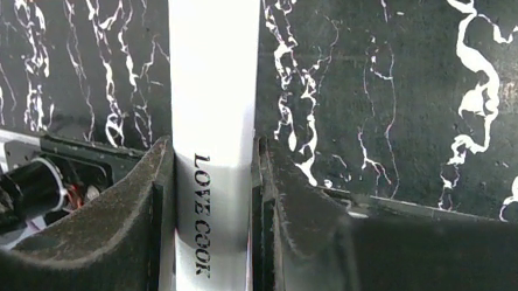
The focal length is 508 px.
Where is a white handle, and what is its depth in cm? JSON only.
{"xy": [213, 95], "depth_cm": 11.2}
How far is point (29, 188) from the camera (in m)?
0.553
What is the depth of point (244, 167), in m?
0.120
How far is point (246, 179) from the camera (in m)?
0.121
